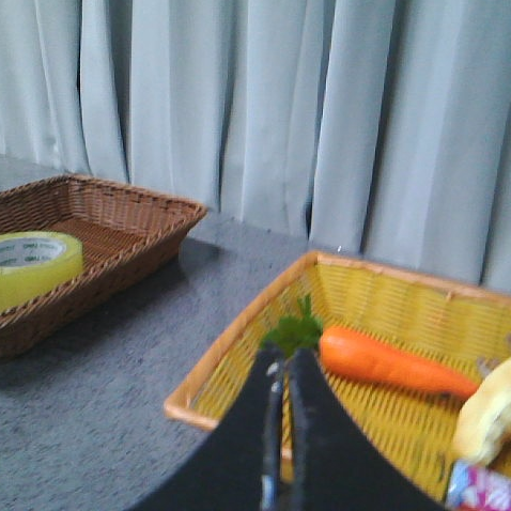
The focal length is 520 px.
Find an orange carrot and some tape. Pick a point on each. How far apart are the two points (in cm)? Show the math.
Orange carrot: at (352, 355), depth ≈ 45.2 cm
Tape: at (8, 269), depth ≈ 47.6 cm
Gap across the image ≈ 31.7 cm
Depth gap = 47.6 - 45.2 = 2.4 cm
Straight-line distance = sqrt(gap across the image^2 + depth gap^2) = sqrt(31.7^2 + 2.4^2) = 31.8 cm
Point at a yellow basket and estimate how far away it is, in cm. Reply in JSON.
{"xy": [452, 323], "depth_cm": 51.5}
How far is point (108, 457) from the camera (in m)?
0.378
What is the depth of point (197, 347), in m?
0.506
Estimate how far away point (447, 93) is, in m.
0.616
